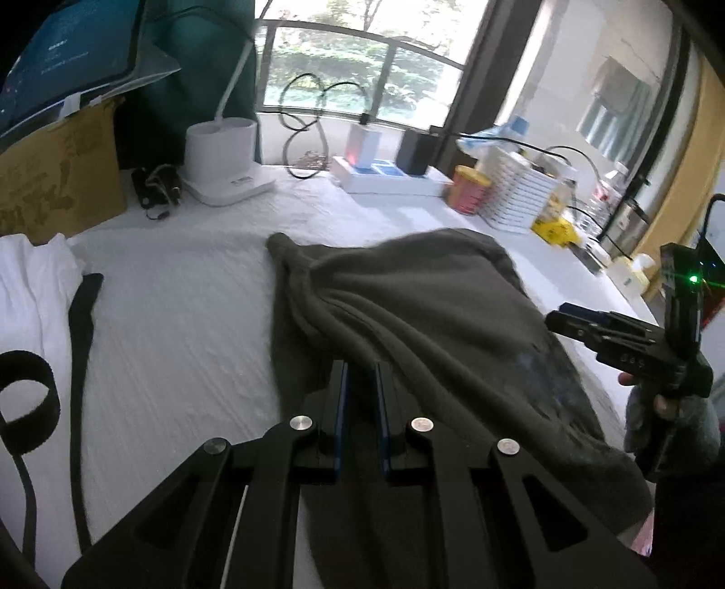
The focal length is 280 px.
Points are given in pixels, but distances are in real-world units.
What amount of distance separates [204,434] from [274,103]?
1.865 meters

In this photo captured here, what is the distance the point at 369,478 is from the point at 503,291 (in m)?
0.192

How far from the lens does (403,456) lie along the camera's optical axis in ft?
0.221

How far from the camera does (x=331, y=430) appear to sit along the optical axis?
0.075 meters

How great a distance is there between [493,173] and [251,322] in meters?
0.385

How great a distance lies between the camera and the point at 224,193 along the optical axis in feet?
0.835

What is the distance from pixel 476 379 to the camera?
154mm

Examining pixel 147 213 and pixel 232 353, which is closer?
pixel 232 353

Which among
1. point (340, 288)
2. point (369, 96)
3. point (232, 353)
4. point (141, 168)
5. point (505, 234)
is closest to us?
point (232, 353)

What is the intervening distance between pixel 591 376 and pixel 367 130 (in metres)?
0.403

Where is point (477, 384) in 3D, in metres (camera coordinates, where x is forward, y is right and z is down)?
(0.152, 0.071, 0.051)

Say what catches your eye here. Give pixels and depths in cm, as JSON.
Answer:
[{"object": "dark olive garment", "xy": [408, 326], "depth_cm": 16.9}]

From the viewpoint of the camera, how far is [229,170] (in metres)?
0.269

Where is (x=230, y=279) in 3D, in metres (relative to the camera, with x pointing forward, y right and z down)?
(0.196, -0.098, -0.016)

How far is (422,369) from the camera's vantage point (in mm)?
153

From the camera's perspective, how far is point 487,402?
145 mm

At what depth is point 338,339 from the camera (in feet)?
0.512

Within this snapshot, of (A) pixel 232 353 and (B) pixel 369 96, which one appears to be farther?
(B) pixel 369 96
